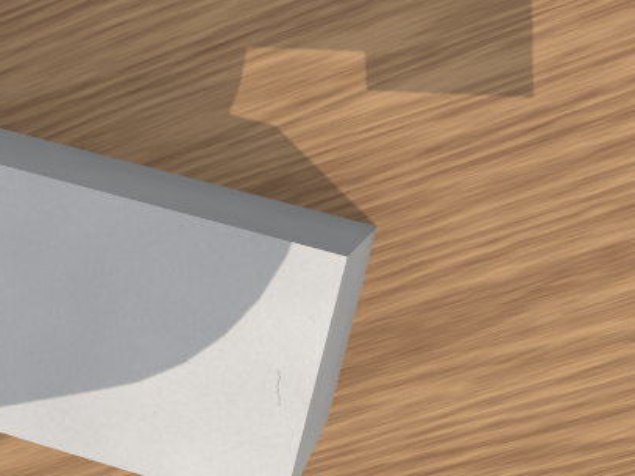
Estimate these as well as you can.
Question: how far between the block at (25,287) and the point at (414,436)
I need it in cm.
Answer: 11.3 centimetres.

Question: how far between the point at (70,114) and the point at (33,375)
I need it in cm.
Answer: 9.1 centimetres.

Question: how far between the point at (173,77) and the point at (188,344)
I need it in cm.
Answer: 9.4 centimetres.

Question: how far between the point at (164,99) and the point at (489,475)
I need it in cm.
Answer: 12.9 centimetres.

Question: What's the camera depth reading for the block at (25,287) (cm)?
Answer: 20.6 centimetres.

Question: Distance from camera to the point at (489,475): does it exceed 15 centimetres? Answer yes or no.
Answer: Yes.

